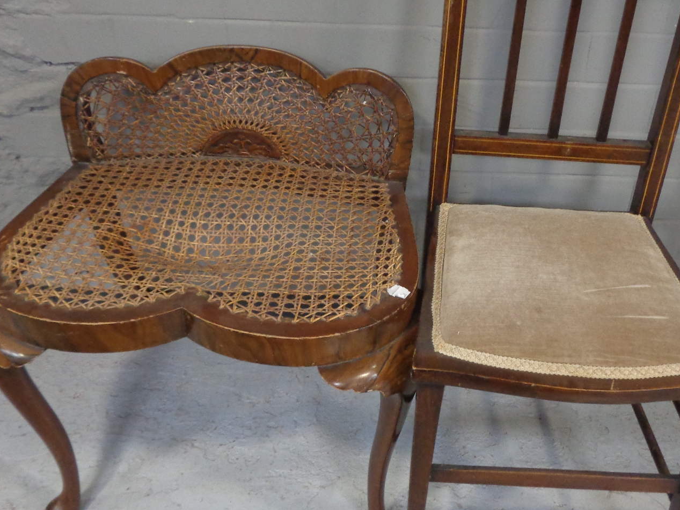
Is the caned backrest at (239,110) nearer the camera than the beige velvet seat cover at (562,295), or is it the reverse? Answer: beige velvet seat cover
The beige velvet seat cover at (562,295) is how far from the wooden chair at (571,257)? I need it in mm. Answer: 78
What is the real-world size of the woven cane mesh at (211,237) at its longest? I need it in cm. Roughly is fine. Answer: 49
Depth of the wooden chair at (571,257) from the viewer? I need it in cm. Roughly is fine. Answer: 102
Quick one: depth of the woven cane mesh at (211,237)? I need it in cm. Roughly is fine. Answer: 103
